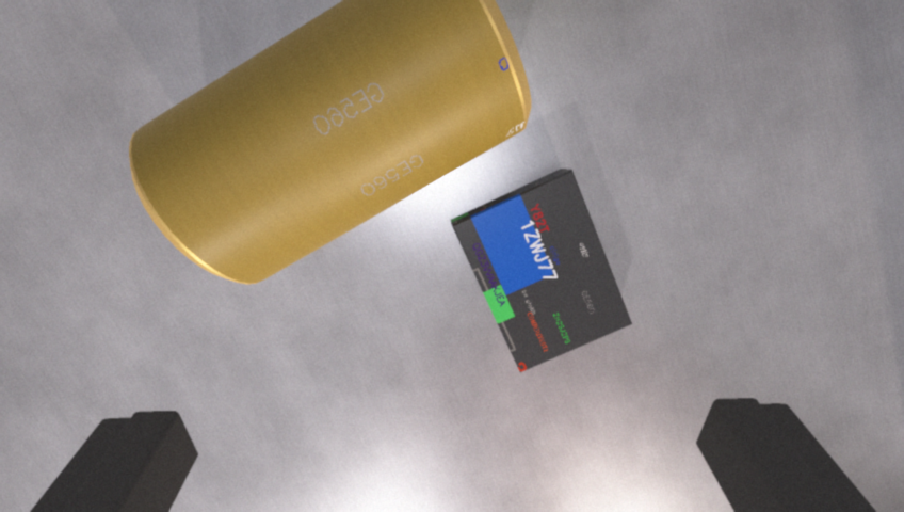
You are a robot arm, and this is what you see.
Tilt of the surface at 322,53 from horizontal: 27°
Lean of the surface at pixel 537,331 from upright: 90°
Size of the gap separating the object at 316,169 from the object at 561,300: 22 mm
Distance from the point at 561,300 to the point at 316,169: 116 mm
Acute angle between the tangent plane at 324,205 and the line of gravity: 49°
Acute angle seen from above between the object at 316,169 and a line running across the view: 29°
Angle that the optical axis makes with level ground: 77°
